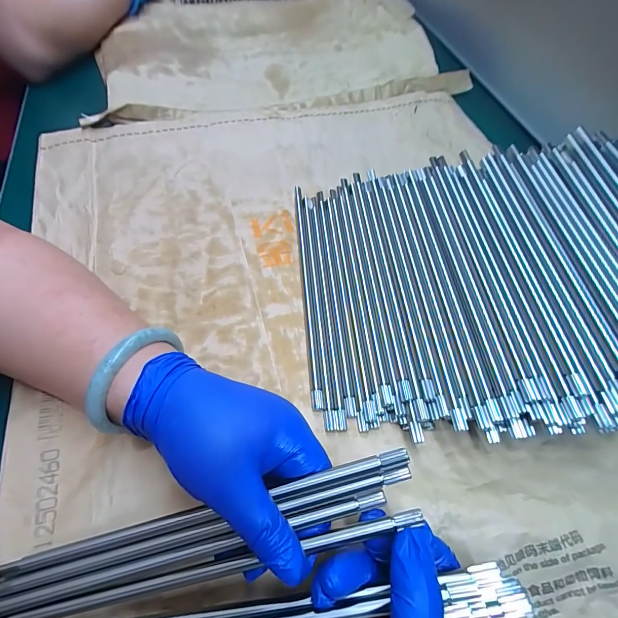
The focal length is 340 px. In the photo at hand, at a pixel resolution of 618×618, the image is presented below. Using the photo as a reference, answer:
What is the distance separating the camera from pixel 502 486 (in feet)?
0.732

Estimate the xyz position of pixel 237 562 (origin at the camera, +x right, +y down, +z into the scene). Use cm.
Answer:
(-3.6, 12.7, 17.1)

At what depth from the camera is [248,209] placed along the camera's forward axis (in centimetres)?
35.4

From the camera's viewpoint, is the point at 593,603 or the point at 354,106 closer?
the point at 593,603

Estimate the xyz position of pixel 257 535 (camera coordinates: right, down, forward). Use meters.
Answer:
(-0.023, 0.103, 0.156)

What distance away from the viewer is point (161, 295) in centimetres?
28.4

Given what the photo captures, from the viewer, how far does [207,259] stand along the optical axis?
320mm

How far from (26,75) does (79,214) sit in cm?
29.5

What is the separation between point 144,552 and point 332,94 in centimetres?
51.9

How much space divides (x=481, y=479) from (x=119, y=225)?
14.05 inches

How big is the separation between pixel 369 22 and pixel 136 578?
794mm

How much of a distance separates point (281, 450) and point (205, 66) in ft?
1.821

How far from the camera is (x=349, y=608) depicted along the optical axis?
160 mm

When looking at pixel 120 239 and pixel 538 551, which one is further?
pixel 120 239

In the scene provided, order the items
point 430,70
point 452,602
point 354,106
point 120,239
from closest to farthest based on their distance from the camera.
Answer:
1. point 452,602
2. point 120,239
3. point 354,106
4. point 430,70

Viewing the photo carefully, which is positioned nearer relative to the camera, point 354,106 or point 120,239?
point 120,239

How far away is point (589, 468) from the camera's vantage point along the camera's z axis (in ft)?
0.766

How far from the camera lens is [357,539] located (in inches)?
6.53

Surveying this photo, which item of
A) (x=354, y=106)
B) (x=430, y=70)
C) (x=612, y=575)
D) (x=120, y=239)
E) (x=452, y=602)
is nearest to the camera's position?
(x=452, y=602)

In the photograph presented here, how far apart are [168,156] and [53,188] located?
116mm

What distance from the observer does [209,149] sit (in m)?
0.374

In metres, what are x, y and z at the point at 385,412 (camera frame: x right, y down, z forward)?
(0.055, 0.075, 0.247)

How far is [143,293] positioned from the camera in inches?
11.11
